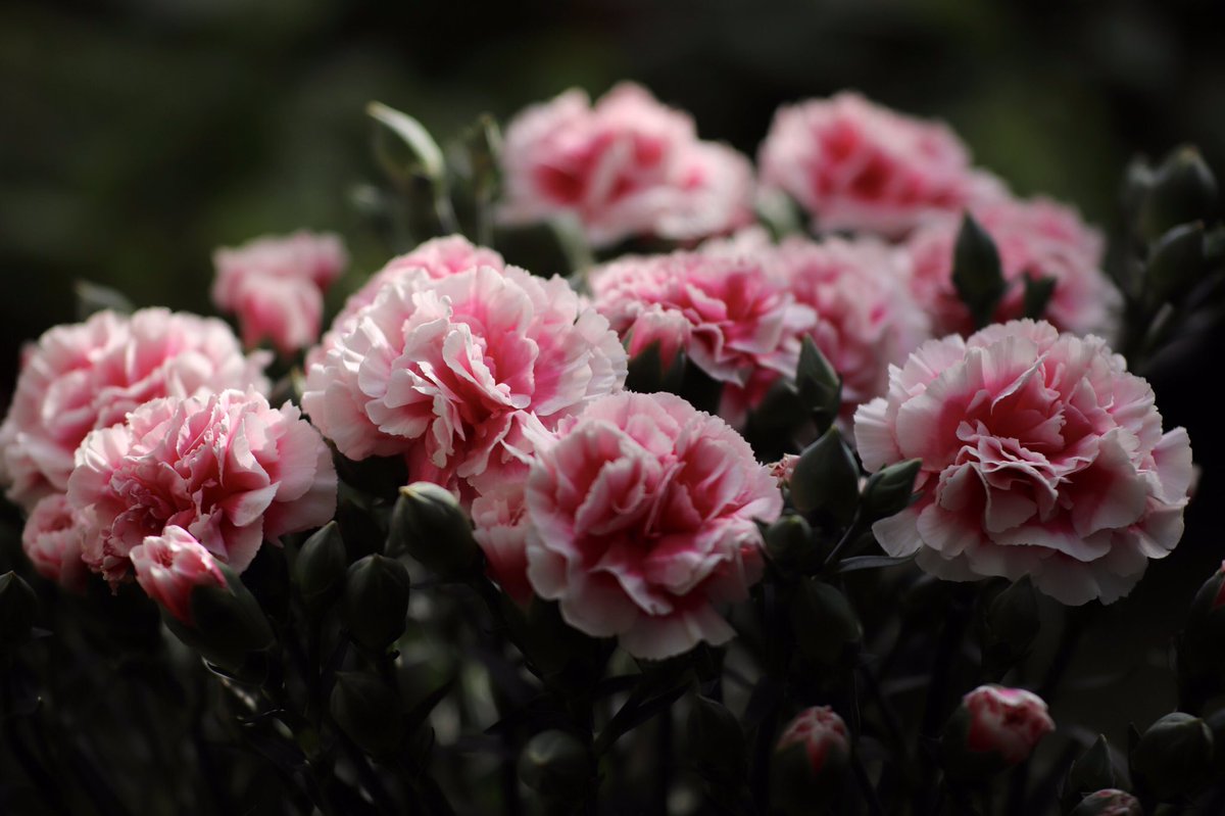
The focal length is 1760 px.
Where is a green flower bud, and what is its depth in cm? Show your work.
Location: (434, 531)
Edges: (399, 489), (471, 572)
Size in pixels = sqrt((471 - 399)**2 + (572 - 489)**2) = 110 px
Physical size ~ 1.8 cm
Distance from the camera = focal length * physical size / size in pixels = 1760 * 1.8 / 110 = 28.8 cm
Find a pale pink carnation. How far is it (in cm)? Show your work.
Location: (1029, 462)
Edges: (868, 403), (1181, 521)
Size in pixels = sqrt((1181 - 868)**2 + (521 - 403)**2) = 335 px
Physical size ~ 5.6 cm
Distance from the camera = focal length * physical size / size in pixels = 1760 * 5.6 / 335 = 29.4 cm
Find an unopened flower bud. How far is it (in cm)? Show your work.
Location: (992, 731)
Edges: (942, 762), (1043, 703)
Size in pixels = sqrt((1043 - 942)**2 + (762 - 703)**2) = 117 px
Physical size ~ 1.9 cm
Distance from the camera = focal length * physical size / size in pixels = 1760 * 1.9 / 117 = 28.6 cm
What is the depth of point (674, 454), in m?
0.283
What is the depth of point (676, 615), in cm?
27.8
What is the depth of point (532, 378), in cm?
29.7
